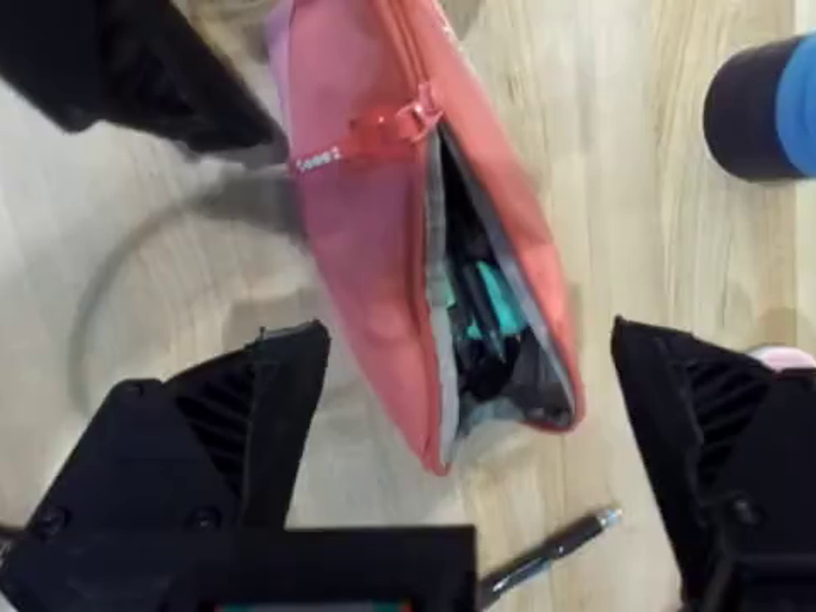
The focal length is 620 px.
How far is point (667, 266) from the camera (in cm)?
36.2
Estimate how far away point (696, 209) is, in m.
0.360
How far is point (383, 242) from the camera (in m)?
0.244
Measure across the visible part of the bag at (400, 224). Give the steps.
Actual size ≈ 9.8 cm
Edge pixels: (314, 259), (526, 175)
Size in the image = sqrt((526 - 314)^2 + (259 - 175)^2) = 228 px
